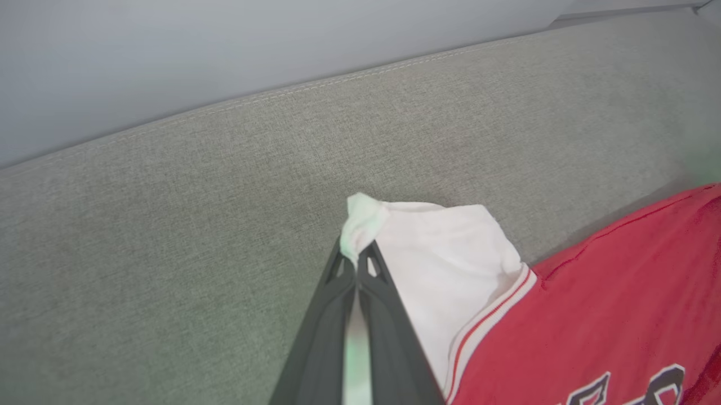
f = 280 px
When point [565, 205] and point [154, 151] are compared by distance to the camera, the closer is point [154, 151].
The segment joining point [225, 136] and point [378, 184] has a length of 0.11 m.
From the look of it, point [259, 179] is 0.18 m from the camera.
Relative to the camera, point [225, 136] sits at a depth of 0.19 m.
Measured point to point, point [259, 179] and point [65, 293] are 0.13 m apart.
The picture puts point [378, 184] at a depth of 0.20 m.
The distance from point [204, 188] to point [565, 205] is 0.27 m.
